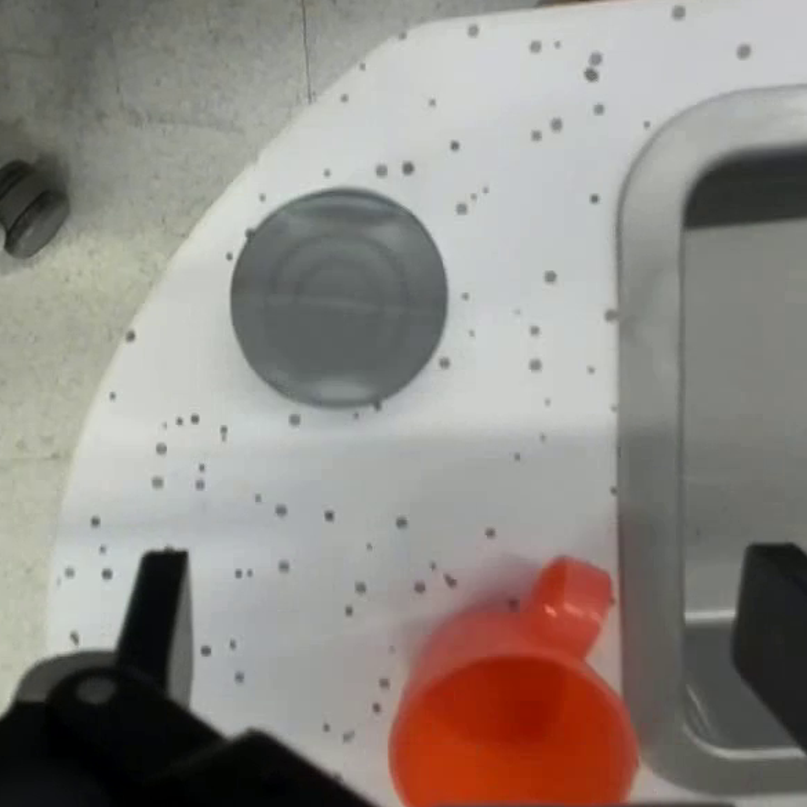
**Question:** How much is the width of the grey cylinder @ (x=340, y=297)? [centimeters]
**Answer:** Roughly 5.4 centimeters.

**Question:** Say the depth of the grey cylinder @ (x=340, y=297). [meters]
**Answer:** I'd say 0.253 meters.

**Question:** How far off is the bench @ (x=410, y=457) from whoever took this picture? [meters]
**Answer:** The bench @ (x=410, y=457) sits about 0.266 meters away.

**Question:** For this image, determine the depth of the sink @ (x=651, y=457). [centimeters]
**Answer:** I'd estimate 25.4 centimeters.

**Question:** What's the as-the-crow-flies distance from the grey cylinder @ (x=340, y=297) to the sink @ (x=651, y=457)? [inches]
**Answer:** That's roughly 3.5 inches.

